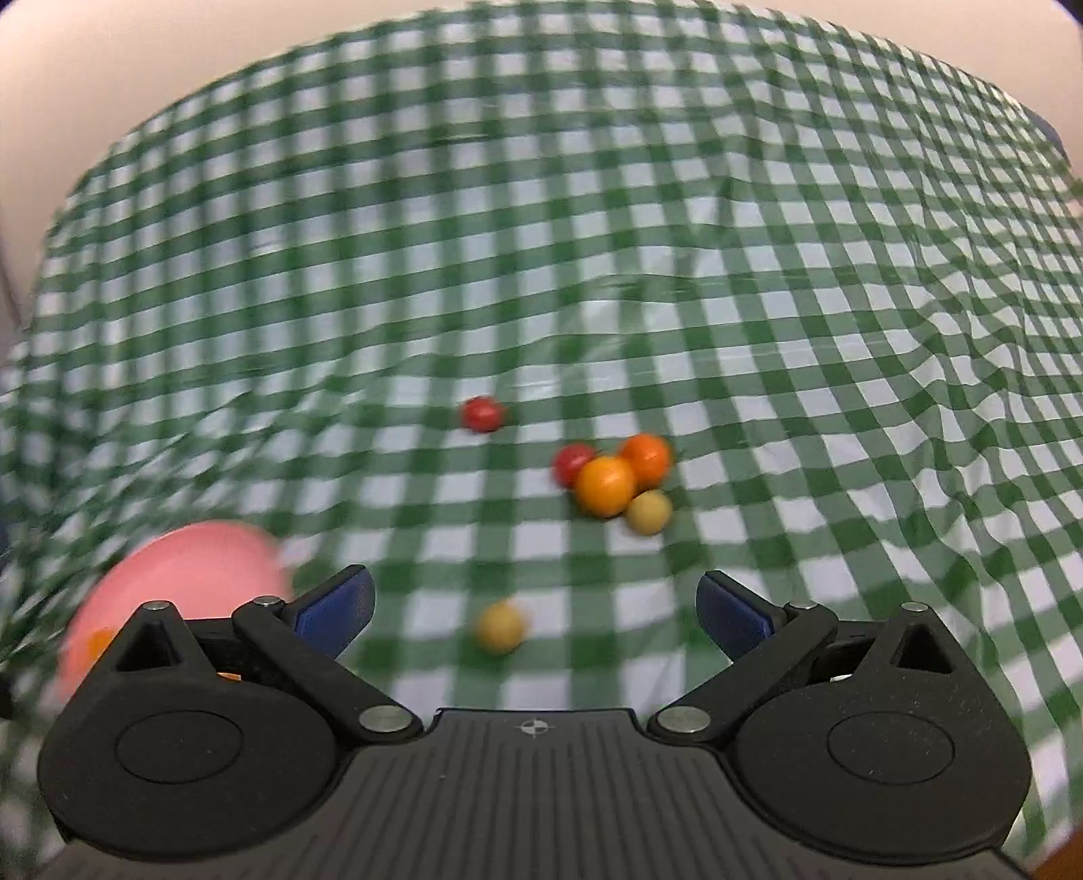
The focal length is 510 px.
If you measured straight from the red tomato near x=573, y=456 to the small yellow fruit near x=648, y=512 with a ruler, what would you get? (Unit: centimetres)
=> That's roughly 7.3 centimetres.
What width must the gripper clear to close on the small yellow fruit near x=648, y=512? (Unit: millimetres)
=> Probably around 30 millimetres.
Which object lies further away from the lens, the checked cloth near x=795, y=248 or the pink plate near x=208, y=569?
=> I'd go with the checked cloth.
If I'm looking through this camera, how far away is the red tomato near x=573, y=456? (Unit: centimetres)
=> It's 35.8 centimetres away.
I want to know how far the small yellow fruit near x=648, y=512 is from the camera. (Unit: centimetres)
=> I'd estimate 31.2 centimetres.
